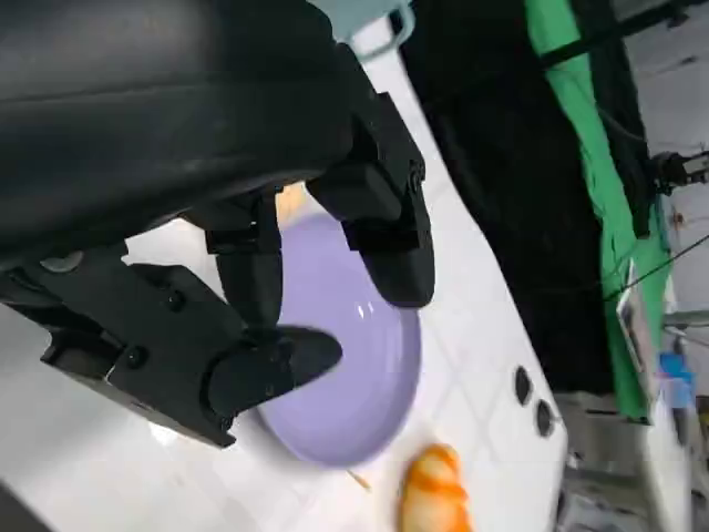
the spot at pixel column 485, row 87 depth estimate ... 75.1 cm.
estimated depth of the spot at pixel column 682, row 412 ... 134.2 cm.
the spot at pixel column 441, row 305 camera distance ... 51.2 cm.
distance the spot at pixel column 536, row 257 to the spot at pixel column 441, row 305 ... 44.6 cm.
